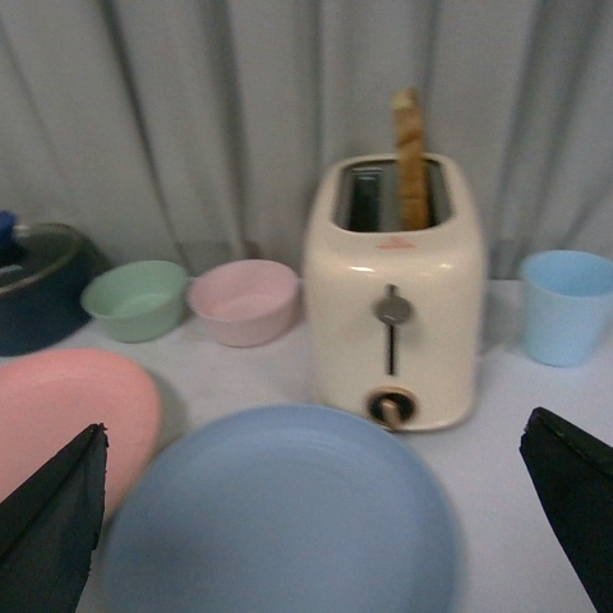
From the hand camera's perspective, the blue plate at pixel <285, 510> is offset from the gripper centerline by 23.8 centimetres down.
From the hand camera's perspective, the pink plate at pixel <21, 427> is offset from the gripper centerline by 26.1 centimetres down.
The remaining forward travel before the fingers are even with the blue plate at pixel <285, 510> is 17.0 centimetres.
To reach the pink plate at pixel <21, 427>, the hand has to go left.
